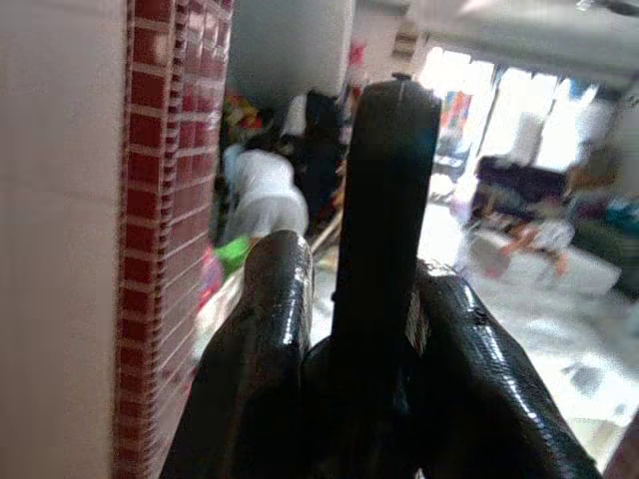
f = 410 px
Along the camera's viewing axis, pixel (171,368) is 70.7 cm out.
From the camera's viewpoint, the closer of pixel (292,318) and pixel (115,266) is pixel (292,318).
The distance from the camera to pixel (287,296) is 7.1 cm.
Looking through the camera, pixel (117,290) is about 61.5 cm away.
